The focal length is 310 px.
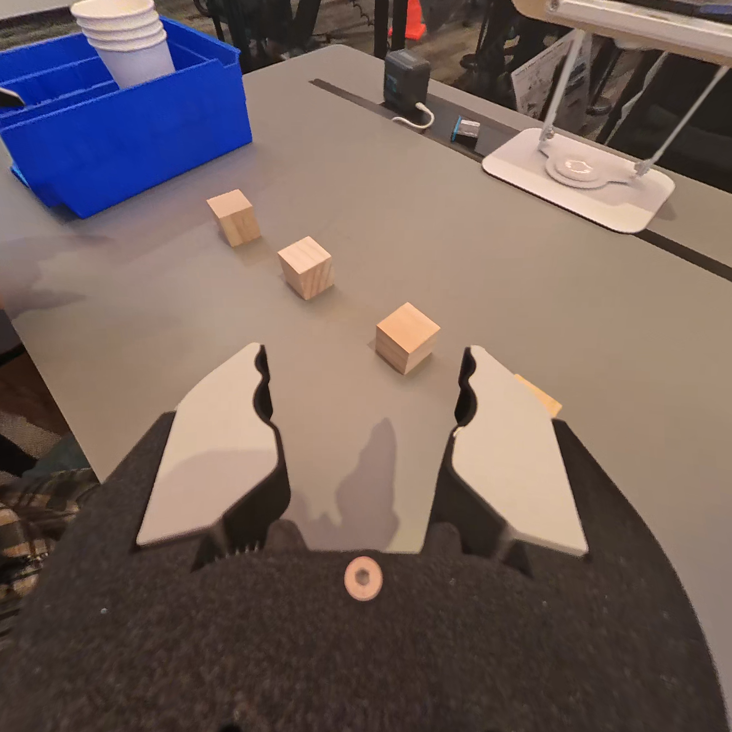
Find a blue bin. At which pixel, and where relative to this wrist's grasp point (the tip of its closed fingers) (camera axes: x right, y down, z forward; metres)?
(130, 130), offset (-0.276, -0.267, 0.217)

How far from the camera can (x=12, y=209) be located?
0.40 metres

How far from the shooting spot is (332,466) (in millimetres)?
242

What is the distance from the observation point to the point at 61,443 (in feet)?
1.30

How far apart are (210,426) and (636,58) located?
416.0 centimetres

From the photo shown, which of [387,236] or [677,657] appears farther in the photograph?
[387,236]

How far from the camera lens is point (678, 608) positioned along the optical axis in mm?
50

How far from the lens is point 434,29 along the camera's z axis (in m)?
2.13

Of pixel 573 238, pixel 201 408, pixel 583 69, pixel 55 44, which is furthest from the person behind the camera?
pixel 583 69

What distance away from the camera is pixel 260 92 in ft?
1.85

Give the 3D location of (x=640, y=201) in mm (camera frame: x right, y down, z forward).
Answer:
(359, -215, 401)

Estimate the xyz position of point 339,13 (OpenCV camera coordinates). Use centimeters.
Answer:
(-26.3, -350.6, 305.2)

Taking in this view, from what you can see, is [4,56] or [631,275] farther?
[4,56]

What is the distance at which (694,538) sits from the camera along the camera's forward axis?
218 millimetres

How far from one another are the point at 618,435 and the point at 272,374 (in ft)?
0.98

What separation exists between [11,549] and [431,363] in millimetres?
378

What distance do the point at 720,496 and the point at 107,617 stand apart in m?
0.36

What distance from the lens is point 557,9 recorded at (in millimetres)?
314
